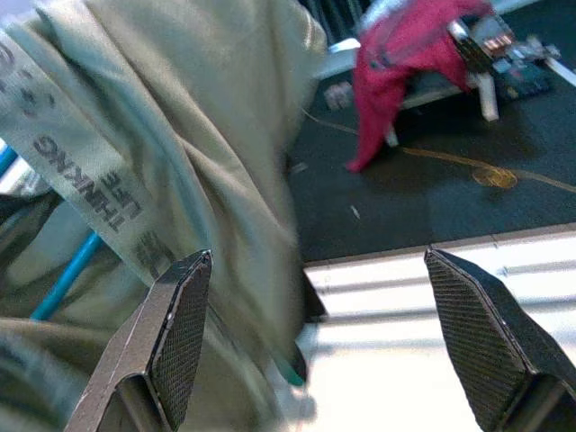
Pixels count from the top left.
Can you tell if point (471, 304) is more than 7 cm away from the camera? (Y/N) Y
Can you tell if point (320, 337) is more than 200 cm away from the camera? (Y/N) N
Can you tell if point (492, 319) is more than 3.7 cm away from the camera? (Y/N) Y
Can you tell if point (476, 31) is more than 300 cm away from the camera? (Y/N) N
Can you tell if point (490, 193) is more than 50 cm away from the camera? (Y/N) Y
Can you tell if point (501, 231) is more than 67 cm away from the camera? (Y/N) Y
